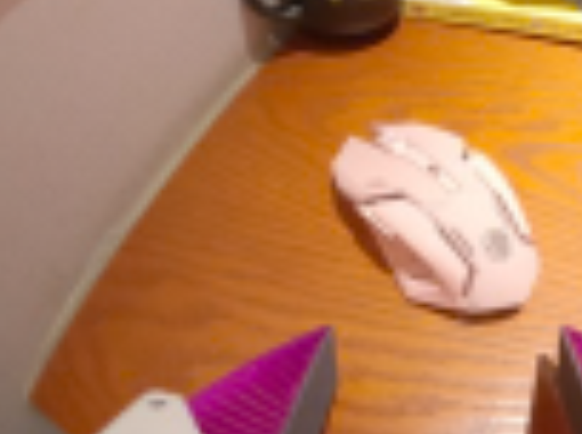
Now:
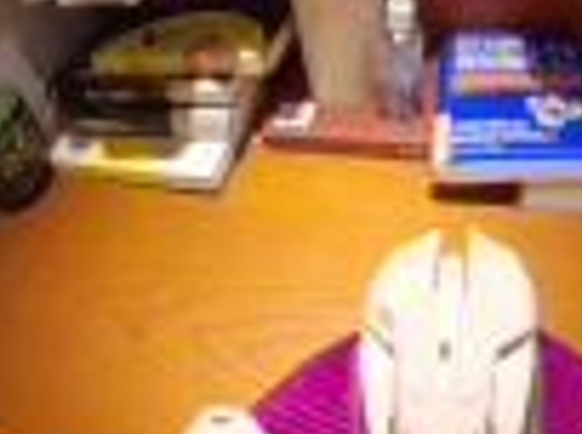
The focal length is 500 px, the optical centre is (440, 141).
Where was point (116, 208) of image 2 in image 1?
[522, 60]
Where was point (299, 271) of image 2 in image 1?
out of view
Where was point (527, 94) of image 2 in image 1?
out of view
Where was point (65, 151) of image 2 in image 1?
out of view
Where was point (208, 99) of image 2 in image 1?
out of view
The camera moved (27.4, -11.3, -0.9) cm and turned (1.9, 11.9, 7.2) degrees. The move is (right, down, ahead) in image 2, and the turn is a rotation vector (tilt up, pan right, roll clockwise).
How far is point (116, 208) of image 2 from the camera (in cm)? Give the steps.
Same point in image 1: (522, 60)
Lens distortion: too large to triangulate
Depth ≈ 38.4 cm
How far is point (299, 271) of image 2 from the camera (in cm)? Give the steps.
Same point in image 1: out of view, so can't triangulate
Depth ≈ 35.8 cm
